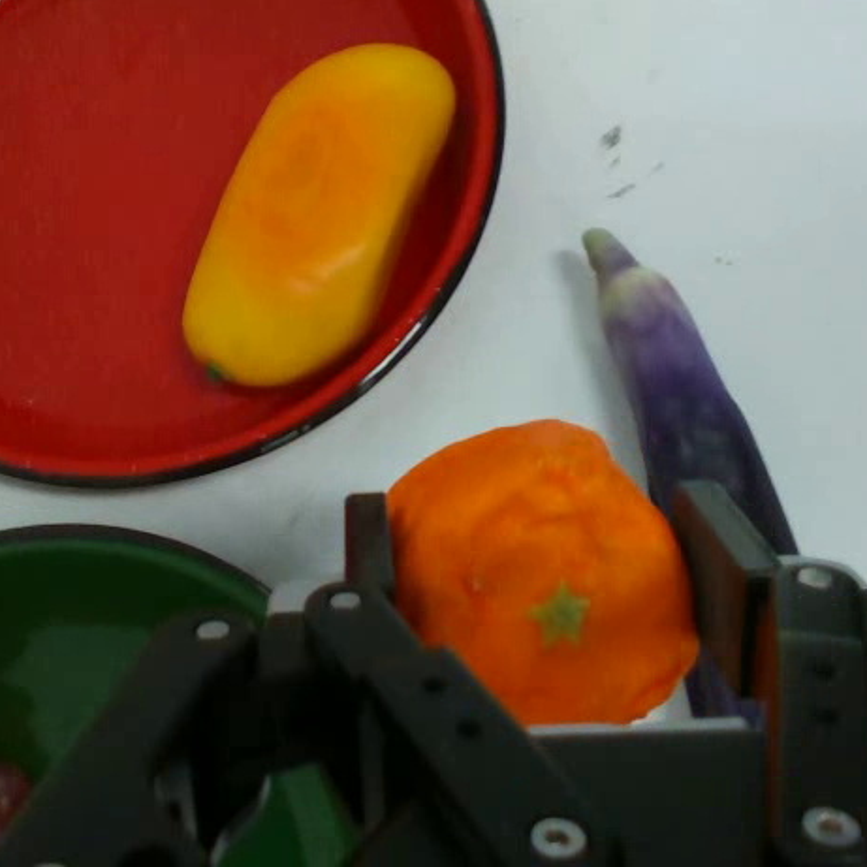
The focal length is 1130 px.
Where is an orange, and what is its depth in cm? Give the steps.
Pixel: (546, 568)
Edge pixels: (441, 450), (647, 711)
Span in the image = sqrt((647 - 441)^2 + (711 - 450)^2) = 333 px
Real span: about 5.4 cm
Distance = focal length * real span / span in the image = 1130 * 5.4 / 333 = 18.3 cm
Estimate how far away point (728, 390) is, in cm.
36.6
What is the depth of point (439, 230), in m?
0.365
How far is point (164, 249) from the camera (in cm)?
39.2
